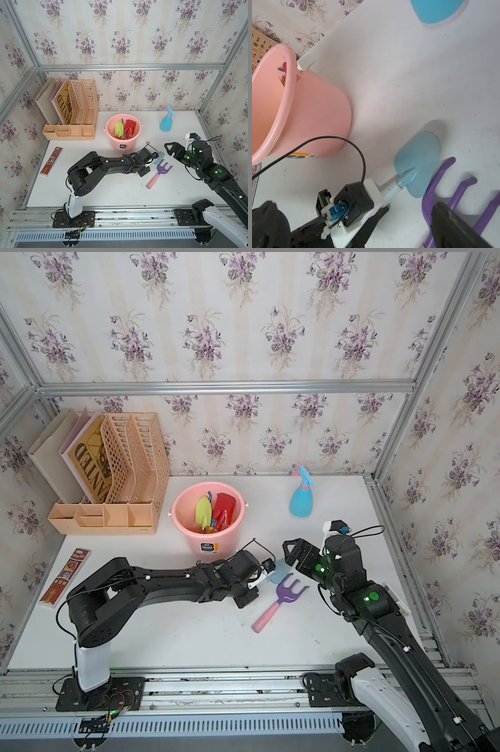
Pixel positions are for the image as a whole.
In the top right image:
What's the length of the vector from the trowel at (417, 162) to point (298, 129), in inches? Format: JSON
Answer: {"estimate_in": 7.9}
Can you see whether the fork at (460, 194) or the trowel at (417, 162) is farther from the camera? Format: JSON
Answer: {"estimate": "trowel"}
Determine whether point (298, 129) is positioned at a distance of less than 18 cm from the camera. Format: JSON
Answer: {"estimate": false}
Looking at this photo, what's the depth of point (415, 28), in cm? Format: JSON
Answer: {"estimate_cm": 35.4}
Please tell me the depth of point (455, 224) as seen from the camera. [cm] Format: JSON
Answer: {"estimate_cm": 8.2}
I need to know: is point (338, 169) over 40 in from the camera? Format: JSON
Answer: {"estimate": false}
